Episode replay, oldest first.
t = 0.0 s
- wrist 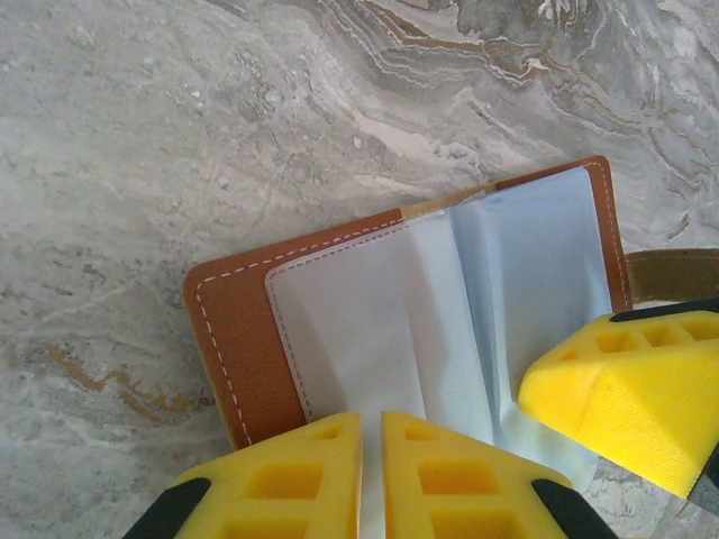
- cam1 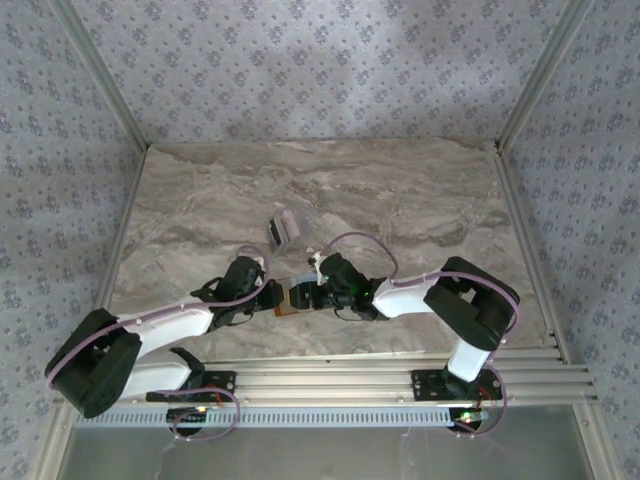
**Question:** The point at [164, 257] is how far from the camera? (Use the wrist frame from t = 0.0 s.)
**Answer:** 9.3 centimeters.

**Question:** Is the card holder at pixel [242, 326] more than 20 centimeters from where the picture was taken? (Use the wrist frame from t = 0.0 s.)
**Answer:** No.

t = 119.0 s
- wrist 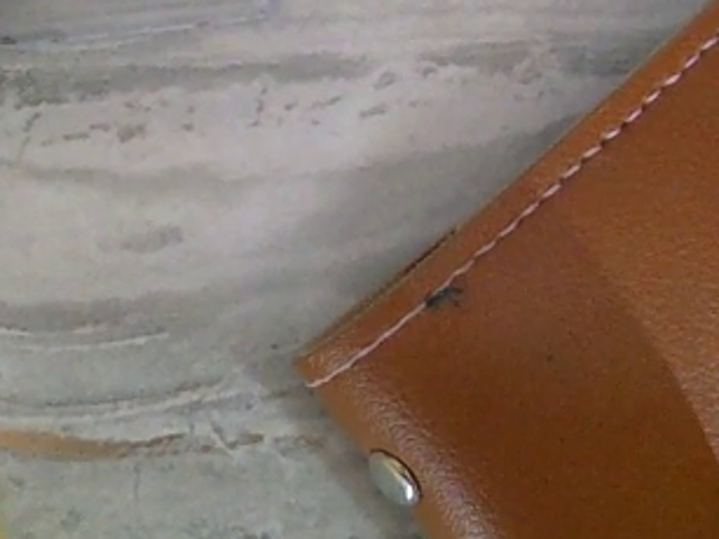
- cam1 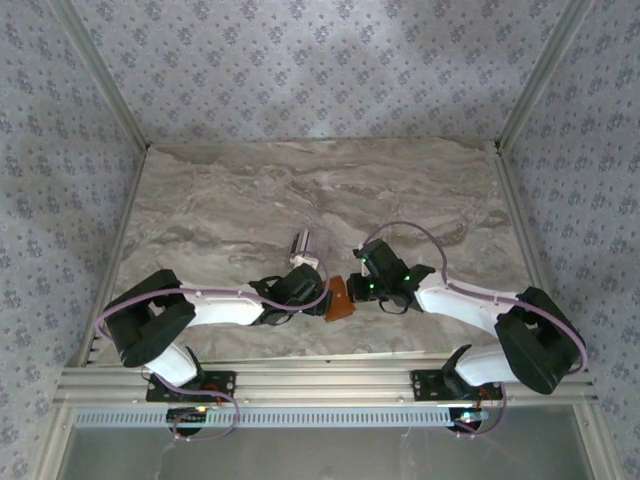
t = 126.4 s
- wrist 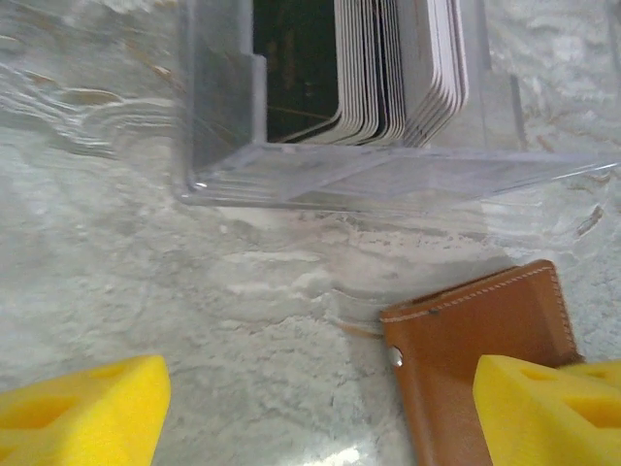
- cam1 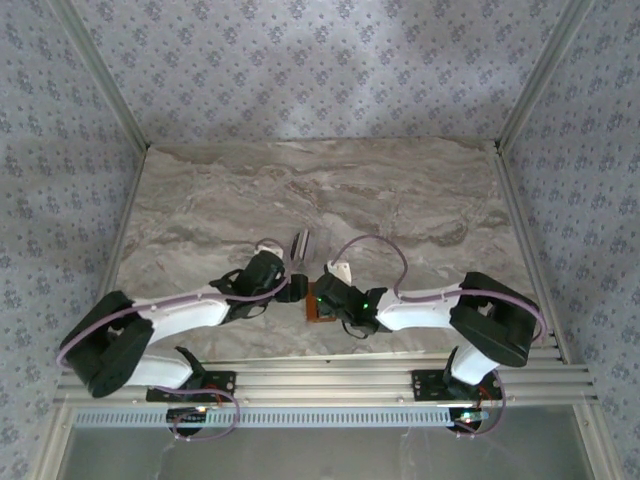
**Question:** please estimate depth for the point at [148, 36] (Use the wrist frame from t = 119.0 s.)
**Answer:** 10.3 centimeters.

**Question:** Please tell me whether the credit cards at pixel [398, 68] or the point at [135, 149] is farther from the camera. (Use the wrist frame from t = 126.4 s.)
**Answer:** The point at [135, 149].

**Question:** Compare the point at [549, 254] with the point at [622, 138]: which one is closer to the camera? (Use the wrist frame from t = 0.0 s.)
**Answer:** The point at [549, 254].

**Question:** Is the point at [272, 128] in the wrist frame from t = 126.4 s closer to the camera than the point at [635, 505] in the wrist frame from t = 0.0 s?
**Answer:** Yes.

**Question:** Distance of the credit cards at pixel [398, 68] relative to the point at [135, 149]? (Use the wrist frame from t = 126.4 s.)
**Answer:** 8.2 centimeters.

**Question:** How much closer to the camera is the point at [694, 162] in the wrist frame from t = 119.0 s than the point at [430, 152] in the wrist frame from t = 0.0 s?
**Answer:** 3.5 centimeters.

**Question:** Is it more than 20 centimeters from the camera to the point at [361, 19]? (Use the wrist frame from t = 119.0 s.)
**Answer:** No.

